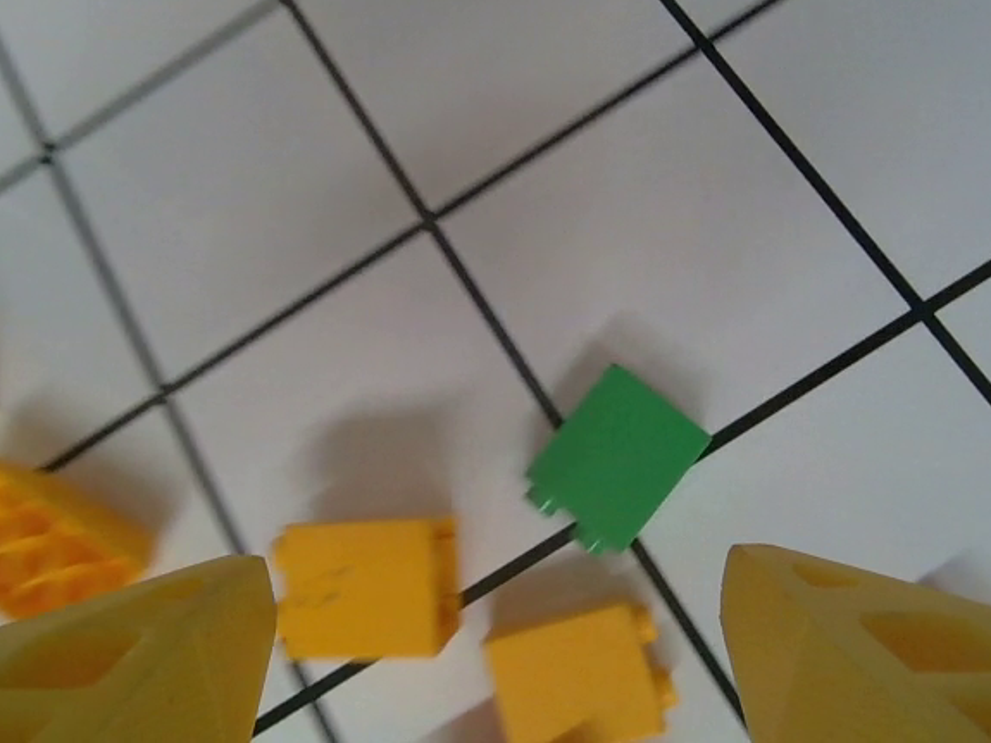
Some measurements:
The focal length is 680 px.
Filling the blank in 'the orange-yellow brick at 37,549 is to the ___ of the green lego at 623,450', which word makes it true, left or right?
Left
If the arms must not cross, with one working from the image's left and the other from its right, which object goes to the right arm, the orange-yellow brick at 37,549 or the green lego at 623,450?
The green lego
